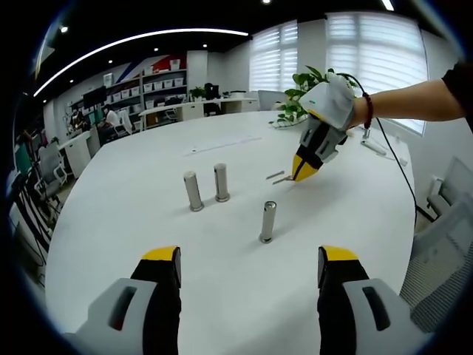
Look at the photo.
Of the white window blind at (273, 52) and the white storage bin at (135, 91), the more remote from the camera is the white storage bin.
